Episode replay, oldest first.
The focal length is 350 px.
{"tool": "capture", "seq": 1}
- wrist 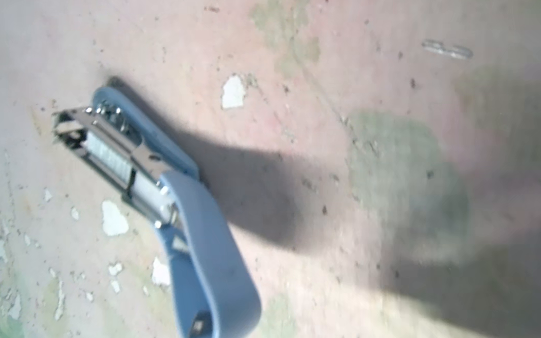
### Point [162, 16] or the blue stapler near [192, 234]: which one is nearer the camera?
blue stapler near [192, 234]

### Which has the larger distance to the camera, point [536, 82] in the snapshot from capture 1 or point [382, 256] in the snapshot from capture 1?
point [382, 256] in the snapshot from capture 1

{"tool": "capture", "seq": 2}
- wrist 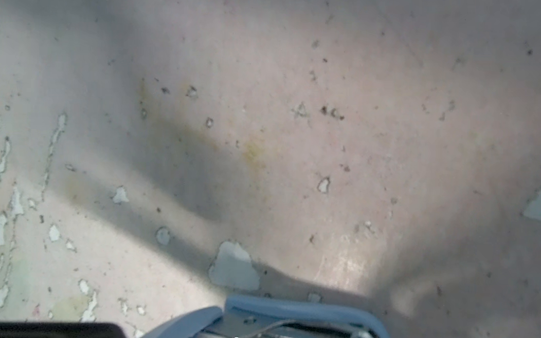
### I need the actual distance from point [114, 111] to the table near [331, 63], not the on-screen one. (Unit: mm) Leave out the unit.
86

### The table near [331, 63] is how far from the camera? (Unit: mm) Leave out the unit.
94

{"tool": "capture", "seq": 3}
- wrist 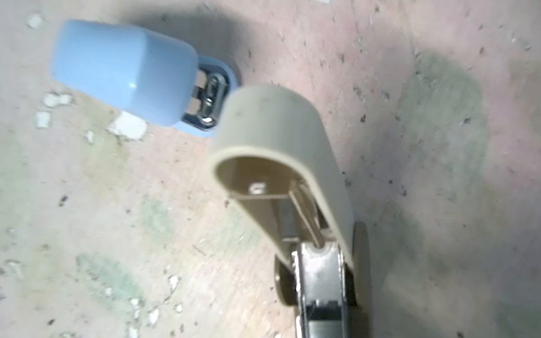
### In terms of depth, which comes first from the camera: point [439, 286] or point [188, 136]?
point [439, 286]

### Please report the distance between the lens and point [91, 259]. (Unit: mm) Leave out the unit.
168

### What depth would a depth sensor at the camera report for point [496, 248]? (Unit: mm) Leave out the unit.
107

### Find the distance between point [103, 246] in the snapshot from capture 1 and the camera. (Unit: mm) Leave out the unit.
201

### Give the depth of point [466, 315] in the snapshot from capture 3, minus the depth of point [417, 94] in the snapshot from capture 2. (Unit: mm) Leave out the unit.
28

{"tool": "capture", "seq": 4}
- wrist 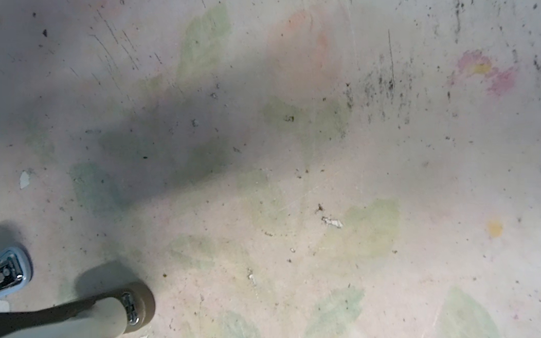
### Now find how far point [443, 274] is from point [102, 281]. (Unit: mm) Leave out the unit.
221

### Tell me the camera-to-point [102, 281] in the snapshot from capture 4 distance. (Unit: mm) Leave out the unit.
264

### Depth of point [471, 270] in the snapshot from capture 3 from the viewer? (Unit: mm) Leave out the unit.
110

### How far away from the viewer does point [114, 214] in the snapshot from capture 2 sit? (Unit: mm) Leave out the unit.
155

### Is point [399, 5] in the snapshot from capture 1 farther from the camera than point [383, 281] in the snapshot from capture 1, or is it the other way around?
point [383, 281] in the snapshot from capture 1

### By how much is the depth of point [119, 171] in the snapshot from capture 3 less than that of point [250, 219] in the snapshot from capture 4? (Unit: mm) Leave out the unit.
46

